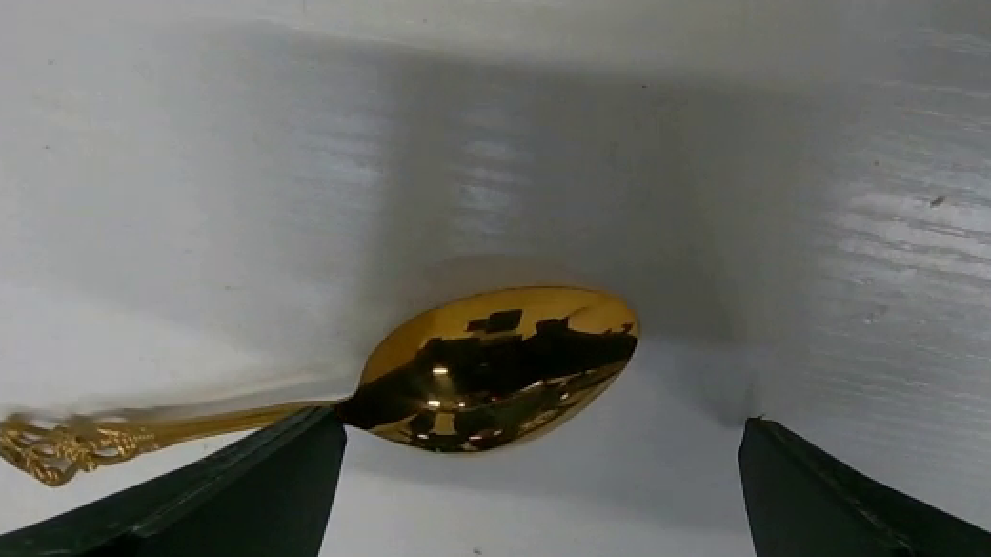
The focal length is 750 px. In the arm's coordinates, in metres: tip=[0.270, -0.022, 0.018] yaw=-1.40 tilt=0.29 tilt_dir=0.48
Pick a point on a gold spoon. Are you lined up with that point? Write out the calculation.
Gold spoon: at (486, 369)
Where the gripper would land: (535, 430)
Offset right in the picture ≈ -0.009 m
Offset up in the picture ≈ 0.015 m
Picture right, in the arm's axes = (cos(yaw), sin(yaw)) = (cos(-1.40), sin(-1.40)) = (0.170, -0.985)
Picture up, in the arm's axes = (-sin(yaw), cos(yaw)) = (0.985, 0.170)
Move = offset right * picture right + offset up * picture up = -0.009 * (0.170, -0.985) + 0.015 * (0.985, 0.170) = (0.013, 0.011) m
New position = tip + move = (0.270, -0.022) + (0.013, 0.011) = (0.283, -0.011) m
Length of the move = sqrt(0.013^2 + 0.011^2) = 0.017 m
Lined up (within 0.02 m)? 0.017 < 0.02, so yes
